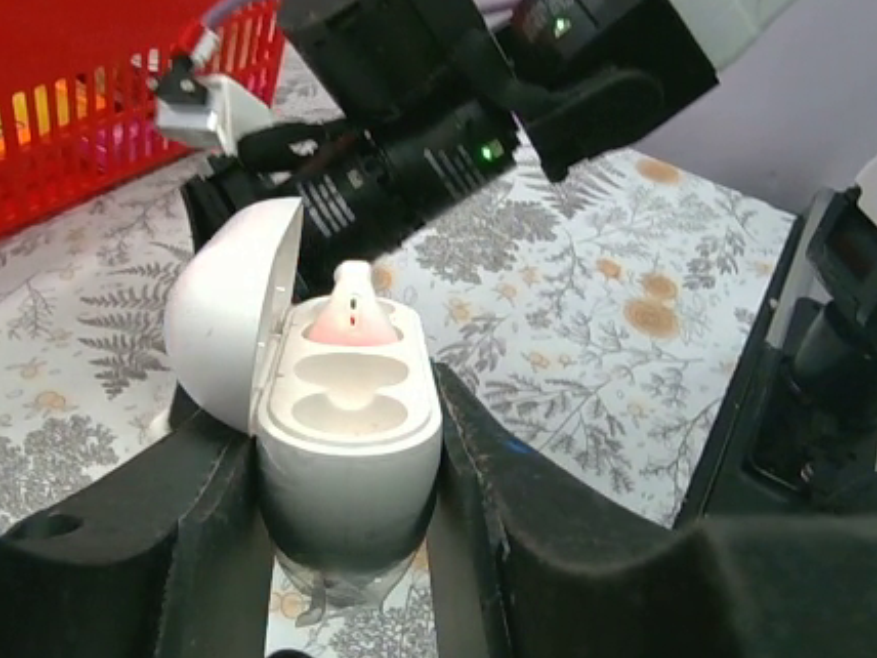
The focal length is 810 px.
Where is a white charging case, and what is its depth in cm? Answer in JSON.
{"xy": [345, 421], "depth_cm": 10.3}
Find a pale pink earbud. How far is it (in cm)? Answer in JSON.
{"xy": [355, 318], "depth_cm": 12.6}
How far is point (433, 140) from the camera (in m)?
0.34
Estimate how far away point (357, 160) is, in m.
0.35
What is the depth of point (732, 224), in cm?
68.9
